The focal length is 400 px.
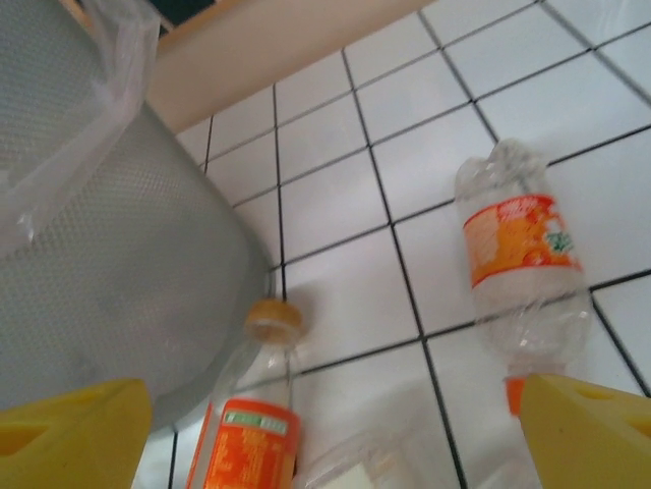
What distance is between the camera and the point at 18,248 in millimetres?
162

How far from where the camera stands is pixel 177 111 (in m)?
0.565

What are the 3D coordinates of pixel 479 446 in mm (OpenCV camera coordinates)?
(84, 107, 216)

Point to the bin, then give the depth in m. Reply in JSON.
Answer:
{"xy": [102, 275], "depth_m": 0.197}

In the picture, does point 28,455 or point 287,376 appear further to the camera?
point 287,376

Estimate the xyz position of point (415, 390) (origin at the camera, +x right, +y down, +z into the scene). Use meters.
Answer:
(0.055, 0.087, 0.246)

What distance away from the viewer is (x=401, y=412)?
0.243 meters

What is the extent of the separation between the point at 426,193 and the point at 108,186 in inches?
9.04

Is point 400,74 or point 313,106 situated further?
point 313,106

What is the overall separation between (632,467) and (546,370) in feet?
0.515

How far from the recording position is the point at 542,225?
21.0cm

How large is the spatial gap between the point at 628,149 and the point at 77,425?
33.6 centimetres

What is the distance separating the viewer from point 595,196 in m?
0.263

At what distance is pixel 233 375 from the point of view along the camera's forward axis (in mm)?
296

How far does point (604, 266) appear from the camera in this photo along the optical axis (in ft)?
0.779

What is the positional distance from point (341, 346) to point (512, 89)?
264 mm

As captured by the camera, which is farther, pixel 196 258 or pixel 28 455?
pixel 196 258

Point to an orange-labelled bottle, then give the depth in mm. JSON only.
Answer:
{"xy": [248, 424], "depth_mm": 222}

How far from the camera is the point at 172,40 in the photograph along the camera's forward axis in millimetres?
492
